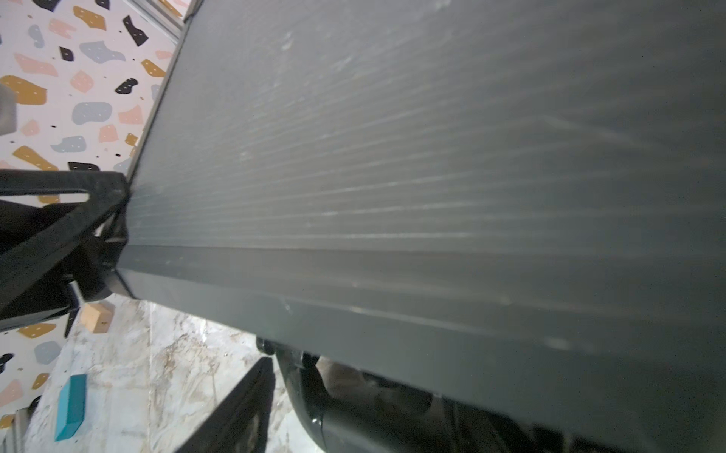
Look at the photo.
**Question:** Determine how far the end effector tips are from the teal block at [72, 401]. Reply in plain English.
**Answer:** Measured at the fingertips, my distance to the teal block at [72, 401] is 44.0 cm.

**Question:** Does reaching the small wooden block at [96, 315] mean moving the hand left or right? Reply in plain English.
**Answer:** Compared with the jaws, the small wooden block at [96, 315] is off to the left.

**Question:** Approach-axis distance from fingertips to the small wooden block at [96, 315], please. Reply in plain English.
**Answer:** To be level with the small wooden block at [96, 315], the gripper must still advance 19.1 cm.

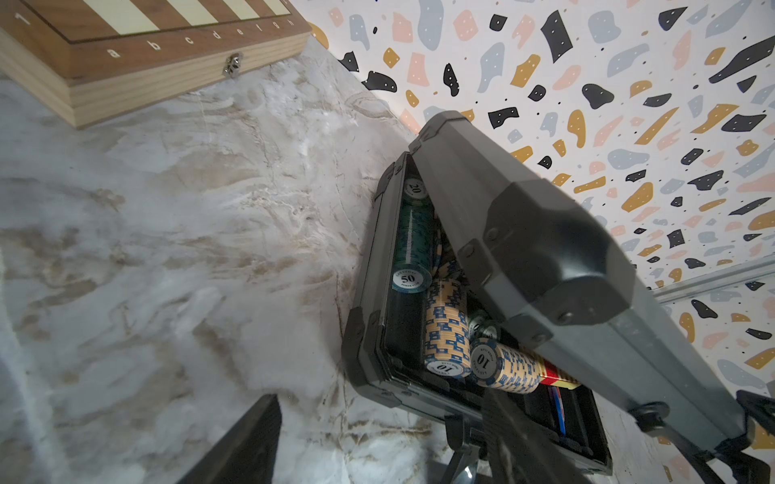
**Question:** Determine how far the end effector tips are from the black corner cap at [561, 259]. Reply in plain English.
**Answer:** Measured at the fingertips, my distance to the black corner cap at [561, 259] is 8.5 cm.

